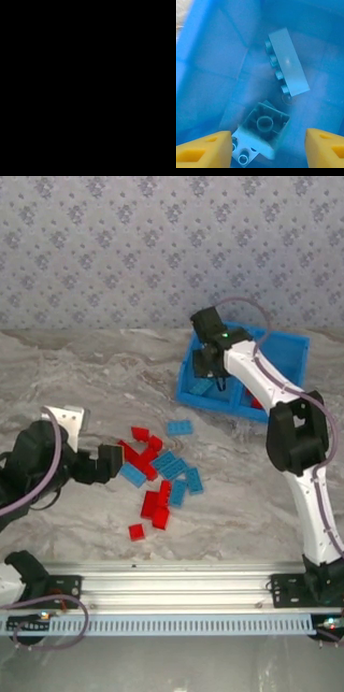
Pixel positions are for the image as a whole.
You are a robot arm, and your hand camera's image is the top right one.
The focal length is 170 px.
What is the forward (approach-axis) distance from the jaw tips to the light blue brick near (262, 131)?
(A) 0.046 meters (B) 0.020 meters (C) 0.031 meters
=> (A) 0.046 meters
